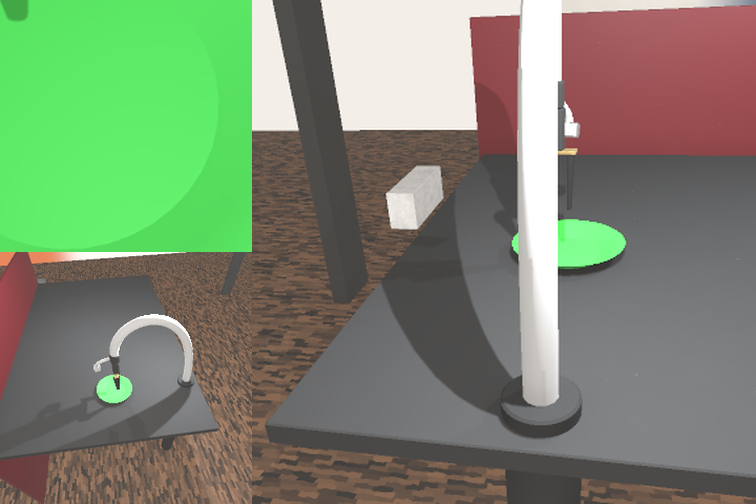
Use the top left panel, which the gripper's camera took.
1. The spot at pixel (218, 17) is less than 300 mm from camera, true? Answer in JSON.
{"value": true}
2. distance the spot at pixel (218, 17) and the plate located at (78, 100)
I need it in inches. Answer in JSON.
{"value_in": 2.2}
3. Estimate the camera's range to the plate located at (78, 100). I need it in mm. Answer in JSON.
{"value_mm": 190}
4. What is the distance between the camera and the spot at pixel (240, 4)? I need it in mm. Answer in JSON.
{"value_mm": 181}
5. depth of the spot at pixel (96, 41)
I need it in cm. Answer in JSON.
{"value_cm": 18.4}
